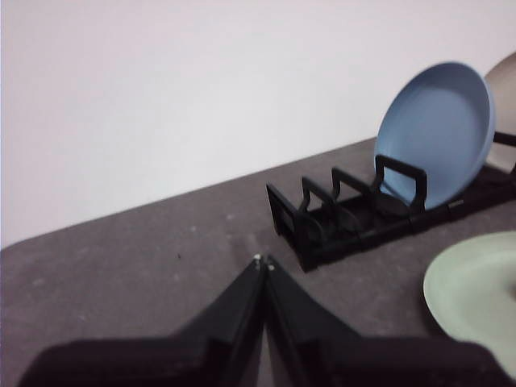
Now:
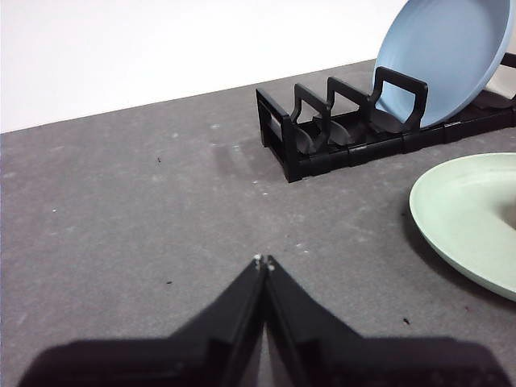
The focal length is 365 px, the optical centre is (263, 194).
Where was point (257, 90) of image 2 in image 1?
[267, 186]
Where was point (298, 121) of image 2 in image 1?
[308, 209]
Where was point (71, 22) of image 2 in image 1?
[96, 134]
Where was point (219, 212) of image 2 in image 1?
hidden
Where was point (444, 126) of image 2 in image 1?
[448, 205]
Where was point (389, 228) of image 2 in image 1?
[408, 318]
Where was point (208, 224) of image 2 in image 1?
hidden
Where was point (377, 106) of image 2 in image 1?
[382, 189]
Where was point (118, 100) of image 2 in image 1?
[138, 197]
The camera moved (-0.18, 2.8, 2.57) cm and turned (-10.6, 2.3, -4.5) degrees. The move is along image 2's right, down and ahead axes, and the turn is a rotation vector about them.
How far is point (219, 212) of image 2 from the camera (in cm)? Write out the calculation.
Same point in image 1: hidden, so can't triangulate
Depth: about 37.8 cm
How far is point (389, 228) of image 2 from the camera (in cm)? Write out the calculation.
Same point in image 1: (408, 318)
Lens distortion: small
Corrected for the turn = (408, 318) rotated by (10.6, -2.3, 4.5) degrees = (378, 255)
Parallax in y = 255 - 228 = 27 px
Pixels from centre = 255 - 194 = 61 px
Depth = (focal length * move down - pixels from centre * move ahead) / parallax = (365 * 2.8 - 61 * 2.57) / 27 = (1022 - 156.77) / 27 = 865.23 / 27 = 32.0 cm
